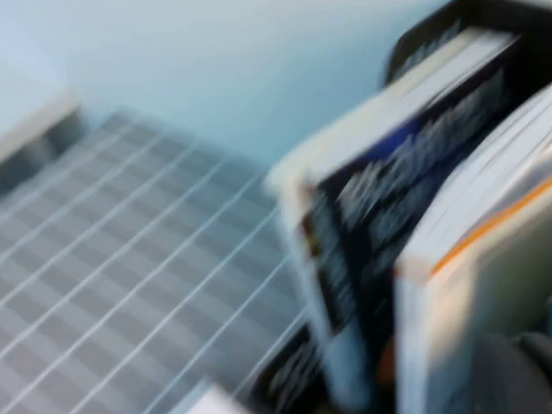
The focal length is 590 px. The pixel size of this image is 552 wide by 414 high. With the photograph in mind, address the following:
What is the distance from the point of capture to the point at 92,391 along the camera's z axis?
18.96 inches

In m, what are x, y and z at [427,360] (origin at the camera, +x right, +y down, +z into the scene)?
(0.068, 0.070, 0.269)

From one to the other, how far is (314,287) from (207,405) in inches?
4.93

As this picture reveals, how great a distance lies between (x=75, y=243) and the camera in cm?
58.8

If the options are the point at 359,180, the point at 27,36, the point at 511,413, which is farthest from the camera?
the point at 27,36

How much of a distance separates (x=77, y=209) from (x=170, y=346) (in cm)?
20.0

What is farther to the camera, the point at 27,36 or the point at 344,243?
the point at 27,36

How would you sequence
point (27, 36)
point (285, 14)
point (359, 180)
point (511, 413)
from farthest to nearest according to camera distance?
1. point (27, 36)
2. point (285, 14)
3. point (359, 180)
4. point (511, 413)

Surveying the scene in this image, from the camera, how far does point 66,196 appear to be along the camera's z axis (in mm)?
632

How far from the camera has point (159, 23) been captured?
553mm

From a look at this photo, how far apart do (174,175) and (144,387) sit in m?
0.241

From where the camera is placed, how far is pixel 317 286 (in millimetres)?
337

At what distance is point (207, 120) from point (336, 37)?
0.224 m

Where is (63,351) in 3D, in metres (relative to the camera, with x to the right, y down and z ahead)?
(-0.182, 0.124, 0.509)

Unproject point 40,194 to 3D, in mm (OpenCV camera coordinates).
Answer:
(-250, -13, 637)

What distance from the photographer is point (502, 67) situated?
0.365m

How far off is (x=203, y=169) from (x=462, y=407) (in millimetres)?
388

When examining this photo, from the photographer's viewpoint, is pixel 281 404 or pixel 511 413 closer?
pixel 511 413

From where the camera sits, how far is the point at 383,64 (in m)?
0.440

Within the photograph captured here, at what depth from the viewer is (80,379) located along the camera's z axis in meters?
0.490

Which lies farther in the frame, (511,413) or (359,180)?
(359,180)

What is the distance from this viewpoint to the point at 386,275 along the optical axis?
360 millimetres

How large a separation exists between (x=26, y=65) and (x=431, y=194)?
0.606 m
